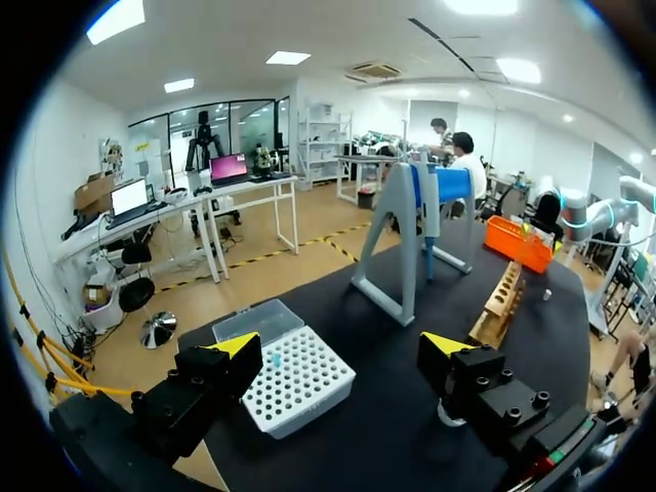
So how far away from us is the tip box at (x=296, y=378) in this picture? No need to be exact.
22 centimetres

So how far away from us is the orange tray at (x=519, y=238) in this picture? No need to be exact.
55 centimetres

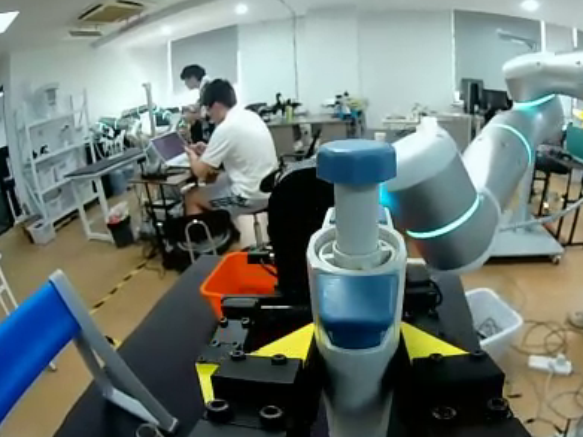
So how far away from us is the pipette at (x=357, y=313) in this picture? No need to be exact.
7 centimetres

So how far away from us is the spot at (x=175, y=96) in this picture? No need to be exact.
596 centimetres

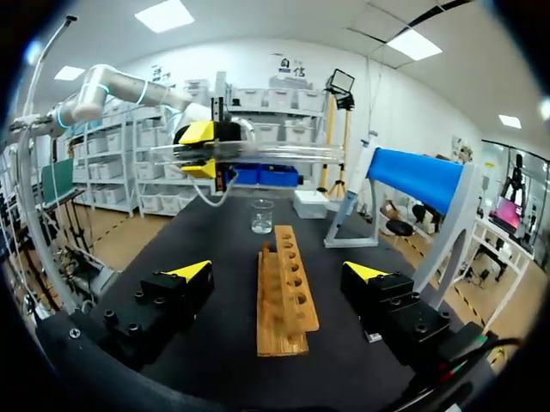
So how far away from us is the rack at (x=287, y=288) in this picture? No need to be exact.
21 centimetres

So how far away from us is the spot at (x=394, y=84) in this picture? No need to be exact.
208 centimetres

